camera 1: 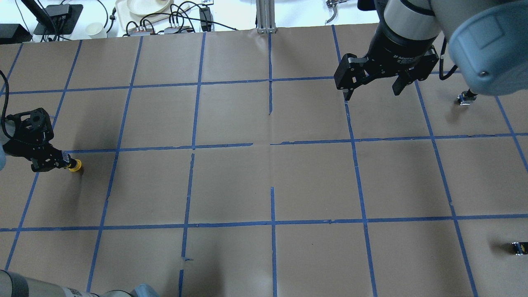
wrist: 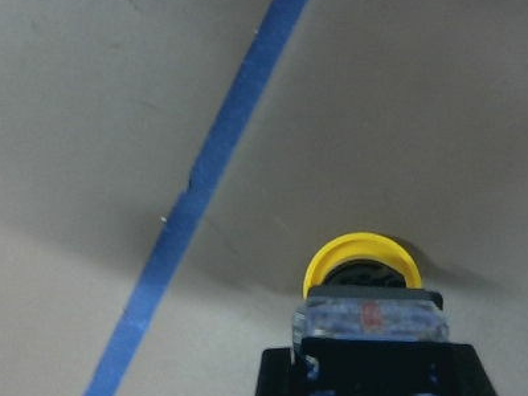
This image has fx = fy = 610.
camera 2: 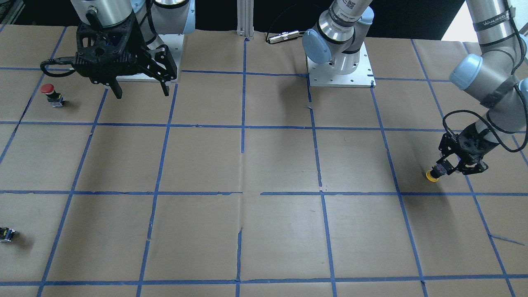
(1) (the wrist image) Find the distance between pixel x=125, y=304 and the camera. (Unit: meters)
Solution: 0.223
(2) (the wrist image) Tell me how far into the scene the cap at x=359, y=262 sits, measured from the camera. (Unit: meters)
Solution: 0.198
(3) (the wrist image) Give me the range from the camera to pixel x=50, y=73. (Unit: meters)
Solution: 0.213
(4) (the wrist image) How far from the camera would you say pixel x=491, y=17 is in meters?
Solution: 0.195
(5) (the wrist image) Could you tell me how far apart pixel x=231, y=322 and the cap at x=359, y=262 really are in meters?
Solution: 0.053
